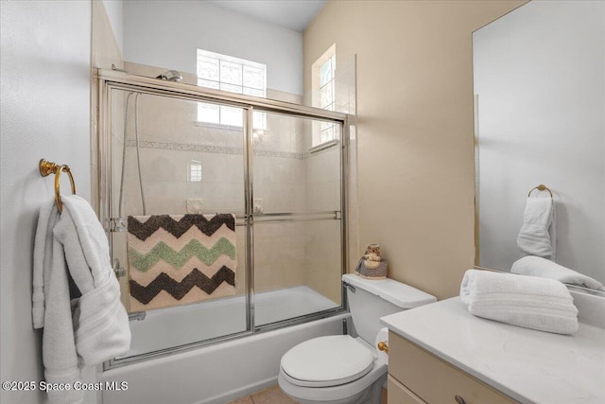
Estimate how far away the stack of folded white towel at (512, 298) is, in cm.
78.8
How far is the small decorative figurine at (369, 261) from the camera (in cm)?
157.0
